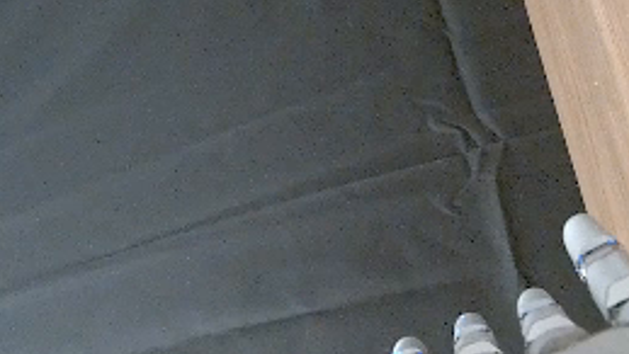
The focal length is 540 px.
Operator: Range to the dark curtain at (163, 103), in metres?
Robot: 0.635
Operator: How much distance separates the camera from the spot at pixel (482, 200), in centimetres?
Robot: 44.5
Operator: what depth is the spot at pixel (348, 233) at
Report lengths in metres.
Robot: 0.482
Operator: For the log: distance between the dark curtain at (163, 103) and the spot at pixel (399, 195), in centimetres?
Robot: 29.7
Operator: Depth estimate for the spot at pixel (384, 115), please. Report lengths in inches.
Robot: 20.2
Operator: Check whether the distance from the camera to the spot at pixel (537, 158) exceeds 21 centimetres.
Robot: Yes.
